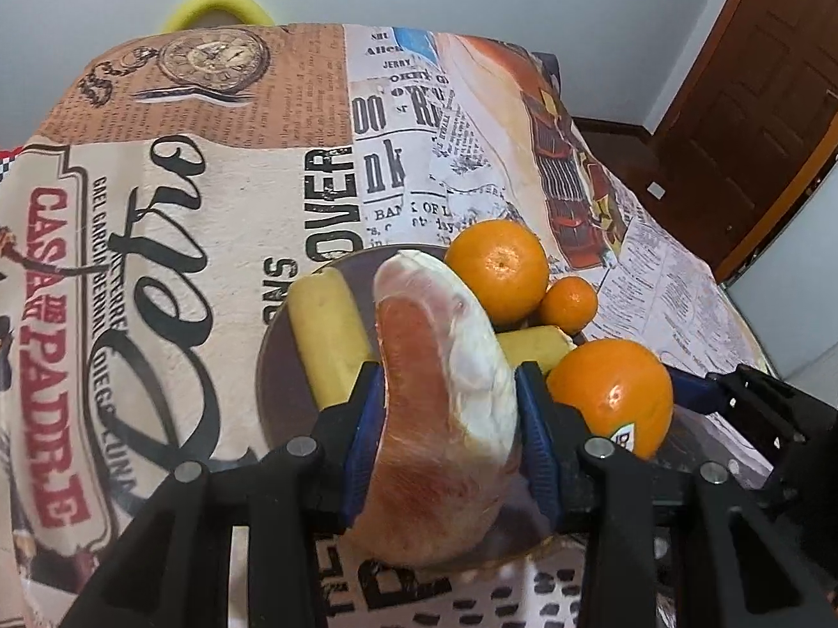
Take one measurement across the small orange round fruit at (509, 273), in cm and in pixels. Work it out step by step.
True span ≈ 6.1 cm
Edge pixels: (471, 225), (536, 307)
Apparent span = sqrt((536 - 471)^2 + (307 - 225)^2) = 105 px
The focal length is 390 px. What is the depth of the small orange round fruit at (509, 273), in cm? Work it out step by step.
Depth = focal length * true span / apparent span = 390 * 6.1 / 105 = 22.7 cm
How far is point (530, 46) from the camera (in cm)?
131.7
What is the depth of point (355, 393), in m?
0.100
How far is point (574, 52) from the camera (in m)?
1.404
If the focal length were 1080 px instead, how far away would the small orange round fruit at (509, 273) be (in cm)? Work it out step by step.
Depth = focal length * true span / apparent span = 1080 * 6.1 / 105 = 62.7 cm
